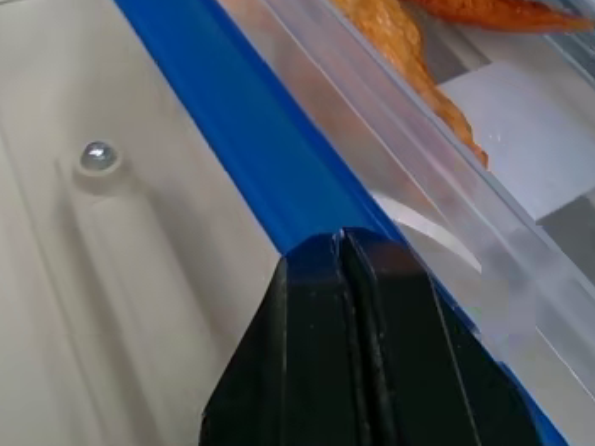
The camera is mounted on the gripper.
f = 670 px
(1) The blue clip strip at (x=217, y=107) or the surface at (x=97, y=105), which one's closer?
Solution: The blue clip strip at (x=217, y=107)
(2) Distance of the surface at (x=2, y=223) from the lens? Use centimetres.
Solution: 19 cm
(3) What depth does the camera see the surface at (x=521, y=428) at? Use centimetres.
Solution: 6 cm
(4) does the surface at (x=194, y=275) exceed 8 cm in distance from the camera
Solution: Yep
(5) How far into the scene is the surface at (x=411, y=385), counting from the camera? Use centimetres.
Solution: 6 cm
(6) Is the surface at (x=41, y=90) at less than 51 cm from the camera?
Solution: Yep
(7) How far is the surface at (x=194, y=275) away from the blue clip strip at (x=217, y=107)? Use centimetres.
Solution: 6 cm
